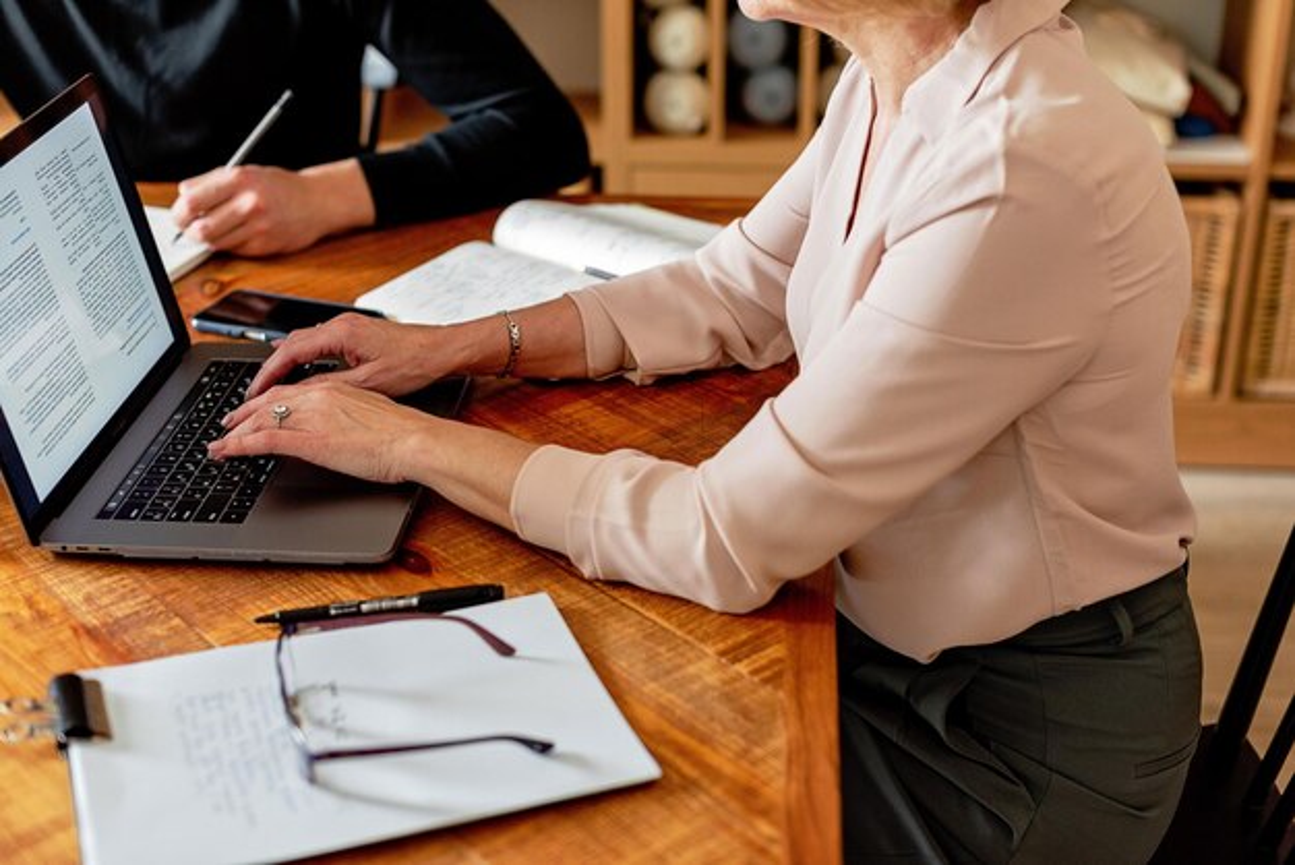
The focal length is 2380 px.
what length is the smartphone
0.14 m
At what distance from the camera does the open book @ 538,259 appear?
1.85 m
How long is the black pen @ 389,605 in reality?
0.14 m
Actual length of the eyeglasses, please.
0.15 m
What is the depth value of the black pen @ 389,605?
1.36 m
